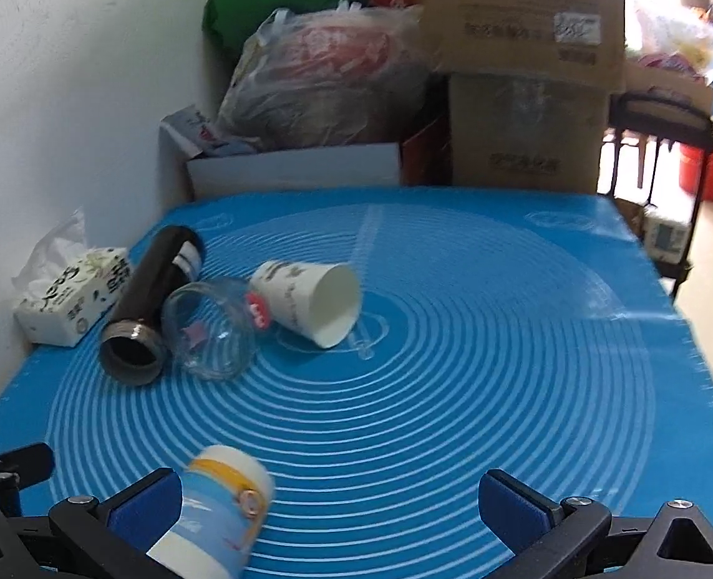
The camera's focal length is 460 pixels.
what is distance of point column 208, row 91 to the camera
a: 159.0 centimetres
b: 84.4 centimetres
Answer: b
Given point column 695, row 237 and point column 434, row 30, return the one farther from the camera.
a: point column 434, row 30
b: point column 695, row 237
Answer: b
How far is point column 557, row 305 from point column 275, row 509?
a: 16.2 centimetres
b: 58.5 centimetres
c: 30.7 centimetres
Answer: c
